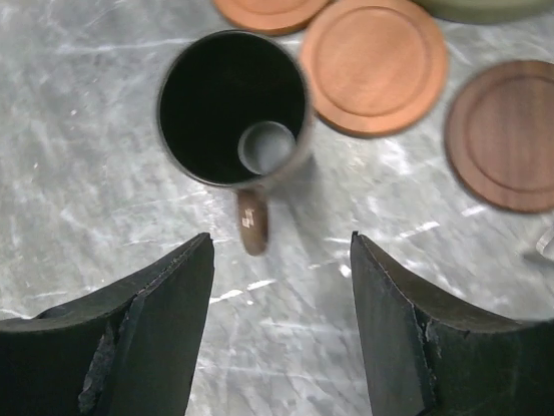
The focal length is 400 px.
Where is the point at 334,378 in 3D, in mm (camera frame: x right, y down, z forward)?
(34, 100, 233)

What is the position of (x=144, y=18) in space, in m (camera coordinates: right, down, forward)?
(-0.090, -0.129, 0.267)

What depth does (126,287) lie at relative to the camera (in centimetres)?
9.7

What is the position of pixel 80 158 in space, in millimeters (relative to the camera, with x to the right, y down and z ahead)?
(-131, -33, 268)

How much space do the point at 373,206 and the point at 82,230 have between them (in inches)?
7.41

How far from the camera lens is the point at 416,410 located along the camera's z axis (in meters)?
0.068

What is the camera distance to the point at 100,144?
0.266 metres

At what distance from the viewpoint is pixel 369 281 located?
0.110m

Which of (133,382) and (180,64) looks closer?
(133,382)

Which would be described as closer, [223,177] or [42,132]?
[223,177]

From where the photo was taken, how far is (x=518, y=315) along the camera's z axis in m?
0.218

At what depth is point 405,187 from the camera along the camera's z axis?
0.233 metres

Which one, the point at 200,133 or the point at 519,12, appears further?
the point at 519,12

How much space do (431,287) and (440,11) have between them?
0.203 metres

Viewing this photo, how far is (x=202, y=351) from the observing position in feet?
0.807

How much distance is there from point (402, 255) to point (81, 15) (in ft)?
0.883

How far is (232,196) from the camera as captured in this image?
0.817 feet

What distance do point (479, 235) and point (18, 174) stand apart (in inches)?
11.86

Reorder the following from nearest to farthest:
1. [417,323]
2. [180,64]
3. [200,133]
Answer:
[417,323] < [180,64] < [200,133]

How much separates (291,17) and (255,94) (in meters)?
0.070

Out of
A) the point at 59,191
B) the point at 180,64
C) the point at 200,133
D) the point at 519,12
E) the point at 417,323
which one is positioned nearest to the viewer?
the point at 417,323

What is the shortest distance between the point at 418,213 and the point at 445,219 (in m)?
0.016

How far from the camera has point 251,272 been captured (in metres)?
0.244
